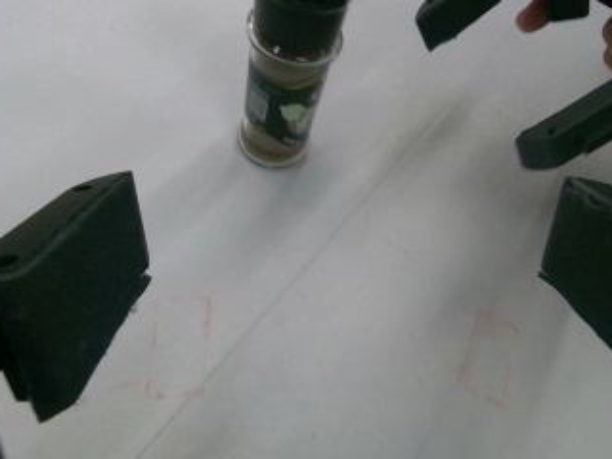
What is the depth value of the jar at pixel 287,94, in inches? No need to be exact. About 7 in
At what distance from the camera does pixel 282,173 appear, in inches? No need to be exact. About 9 in
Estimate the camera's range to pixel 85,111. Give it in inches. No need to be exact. About 9 in
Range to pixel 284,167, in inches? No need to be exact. About 9 in
